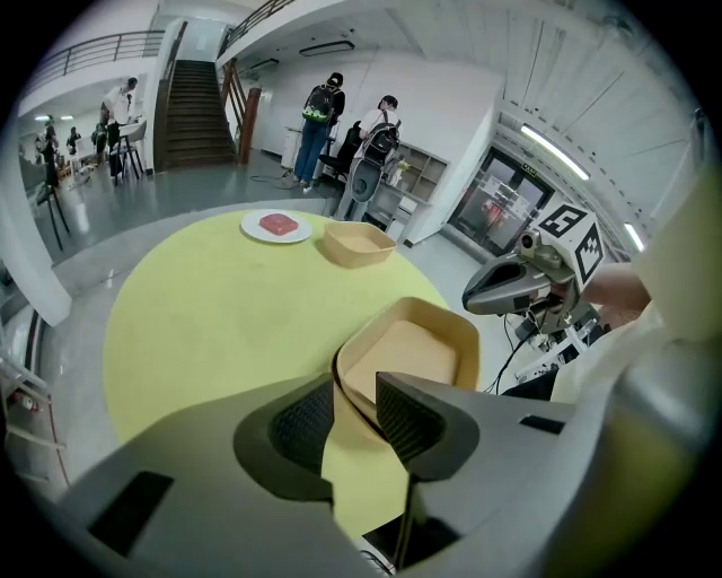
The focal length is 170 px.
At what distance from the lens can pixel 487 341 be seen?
1635 millimetres

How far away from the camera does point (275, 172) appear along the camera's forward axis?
2.188 meters

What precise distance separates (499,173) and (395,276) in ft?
16.727

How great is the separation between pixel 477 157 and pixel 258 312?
143.34 inches

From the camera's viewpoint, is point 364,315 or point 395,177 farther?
point 395,177

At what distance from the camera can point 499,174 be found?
116.91 inches

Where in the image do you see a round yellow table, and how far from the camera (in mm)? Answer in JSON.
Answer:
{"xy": [203, 316], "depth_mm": 165}

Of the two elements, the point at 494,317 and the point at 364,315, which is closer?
the point at 364,315

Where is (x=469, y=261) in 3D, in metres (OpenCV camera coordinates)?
(2.497, -0.640, 3.372)

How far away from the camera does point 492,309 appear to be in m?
0.169

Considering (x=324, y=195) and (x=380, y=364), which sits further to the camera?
(x=324, y=195)

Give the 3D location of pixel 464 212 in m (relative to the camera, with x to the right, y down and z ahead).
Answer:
(2.771, -2.014, 3.794)

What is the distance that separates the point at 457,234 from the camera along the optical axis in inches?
156.69

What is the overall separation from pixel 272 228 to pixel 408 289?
0.319 m

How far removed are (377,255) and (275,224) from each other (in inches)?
8.85

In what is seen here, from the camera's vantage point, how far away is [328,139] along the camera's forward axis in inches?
77.61

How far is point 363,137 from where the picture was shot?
55.82 inches

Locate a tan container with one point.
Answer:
[412,350]

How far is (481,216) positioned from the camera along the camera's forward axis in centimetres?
360.0

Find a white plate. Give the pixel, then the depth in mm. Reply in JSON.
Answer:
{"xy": [278, 227], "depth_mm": 319}
